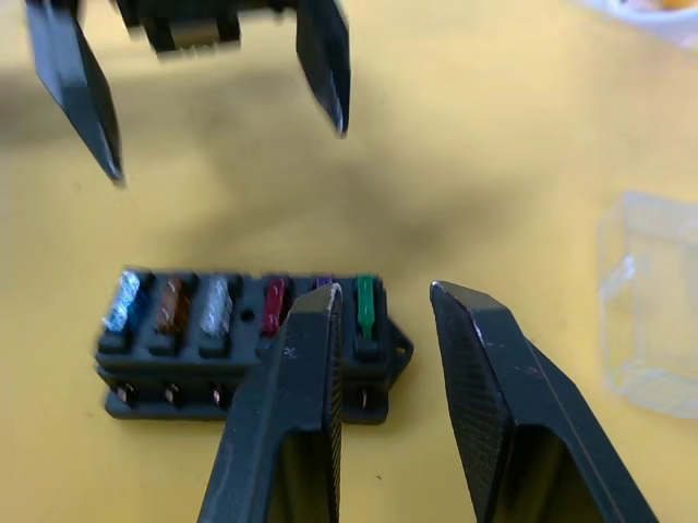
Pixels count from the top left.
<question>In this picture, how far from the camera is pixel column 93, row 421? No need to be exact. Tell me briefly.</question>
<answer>Somewhere near 0.14 metres.</answer>
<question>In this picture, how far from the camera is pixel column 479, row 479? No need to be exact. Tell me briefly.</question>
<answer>Somewhere near 0.07 metres.</answer>
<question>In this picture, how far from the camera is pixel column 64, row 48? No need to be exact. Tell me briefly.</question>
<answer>Somewhere near 0.13 metres.</answer>
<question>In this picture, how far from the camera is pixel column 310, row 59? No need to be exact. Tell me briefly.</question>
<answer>Somewhere near 0.17 metres.</answer>
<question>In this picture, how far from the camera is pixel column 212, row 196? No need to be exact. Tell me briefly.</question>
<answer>Somewhere near 0.20 metres.</answer>
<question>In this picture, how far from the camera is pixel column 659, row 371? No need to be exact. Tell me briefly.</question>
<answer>Somewhere near 0.15 metres.</answer>
